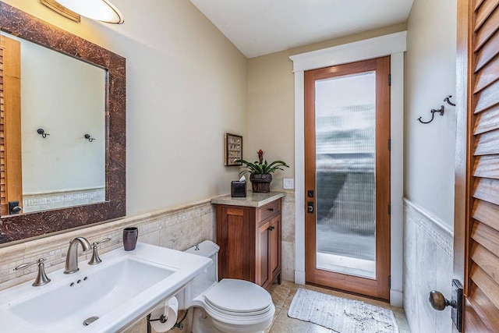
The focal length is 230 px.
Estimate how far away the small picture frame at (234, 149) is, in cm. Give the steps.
Endpoints: (233, 134), (233, 166)
Physical size ~ 33.6 cm
Size in pixels = 166 - 134 = 32 px
Distance from the camera = focal length * physical size / size in pixels = 230 * 33.6 / 32 = 241.5 cm
